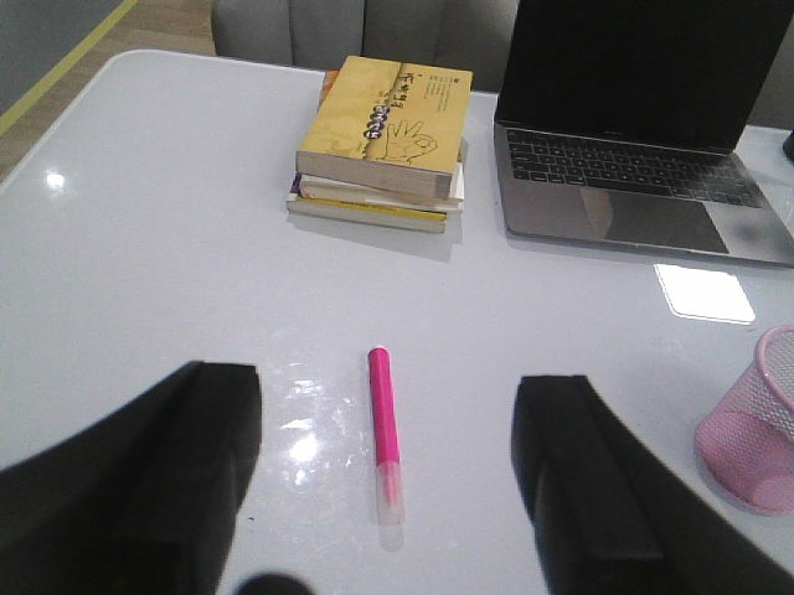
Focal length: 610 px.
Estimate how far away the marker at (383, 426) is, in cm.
43.2
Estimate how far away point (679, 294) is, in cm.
56.5
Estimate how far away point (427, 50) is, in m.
1.04
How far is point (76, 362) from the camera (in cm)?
43.6
